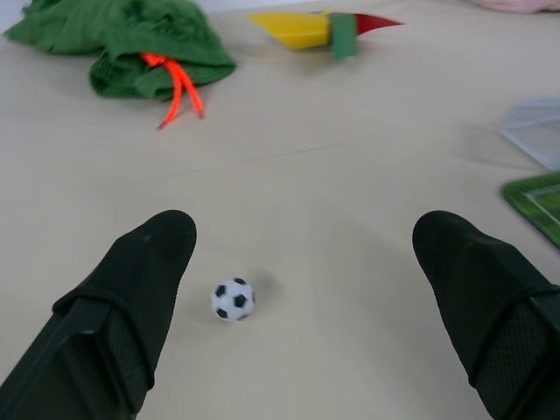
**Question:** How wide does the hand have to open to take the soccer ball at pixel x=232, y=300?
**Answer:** 2.3 centimeters

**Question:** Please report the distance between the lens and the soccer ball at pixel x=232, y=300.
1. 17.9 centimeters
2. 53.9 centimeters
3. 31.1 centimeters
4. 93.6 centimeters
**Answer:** 1

